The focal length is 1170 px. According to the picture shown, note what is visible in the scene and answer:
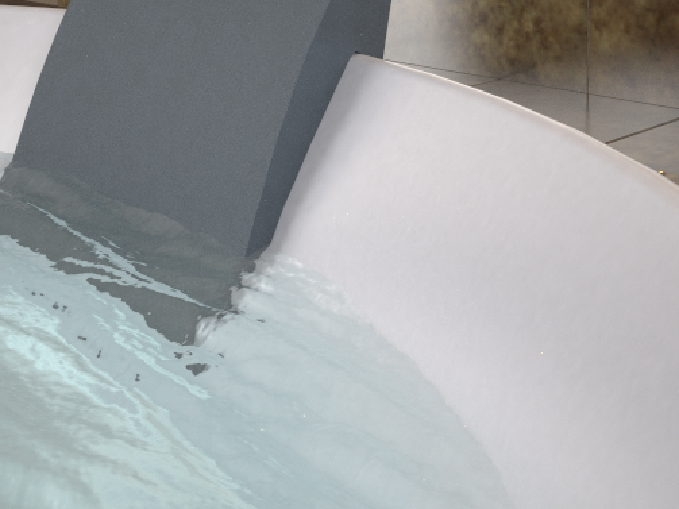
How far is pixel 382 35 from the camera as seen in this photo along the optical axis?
34.6 inches

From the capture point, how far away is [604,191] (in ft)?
1.89

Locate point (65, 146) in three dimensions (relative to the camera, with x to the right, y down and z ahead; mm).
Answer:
(-235, -91, 1010)

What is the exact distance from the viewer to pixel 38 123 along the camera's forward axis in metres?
1.03

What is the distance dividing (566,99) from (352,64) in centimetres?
87

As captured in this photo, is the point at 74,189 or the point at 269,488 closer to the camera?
the point at 269,488

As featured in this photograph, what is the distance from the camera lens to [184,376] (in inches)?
26.3

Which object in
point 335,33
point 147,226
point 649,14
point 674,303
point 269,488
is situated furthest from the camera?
point 649,14

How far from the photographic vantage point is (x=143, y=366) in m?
0.67

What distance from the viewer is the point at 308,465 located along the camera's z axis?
0.59 m

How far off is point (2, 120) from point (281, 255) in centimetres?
40

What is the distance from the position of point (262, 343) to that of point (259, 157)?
0.64ft

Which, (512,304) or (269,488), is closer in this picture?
(269,488)

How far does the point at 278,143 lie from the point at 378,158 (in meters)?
0.08

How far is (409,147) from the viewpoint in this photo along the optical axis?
760 millimetres

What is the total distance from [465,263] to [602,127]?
903mm

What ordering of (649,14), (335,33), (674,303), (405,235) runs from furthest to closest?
(649,14) → (335,33) → (405,235) → (674,303)

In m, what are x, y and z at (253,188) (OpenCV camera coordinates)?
(-0.06, -0.05, 0.84)

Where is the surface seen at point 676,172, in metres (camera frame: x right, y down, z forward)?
(0.37, -0.09, 1.31)

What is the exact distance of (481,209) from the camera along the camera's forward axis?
26.3 inches

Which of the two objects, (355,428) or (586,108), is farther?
(586,108)

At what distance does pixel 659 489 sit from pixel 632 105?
4.10 ft

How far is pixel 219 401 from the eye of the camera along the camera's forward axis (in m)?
0.64
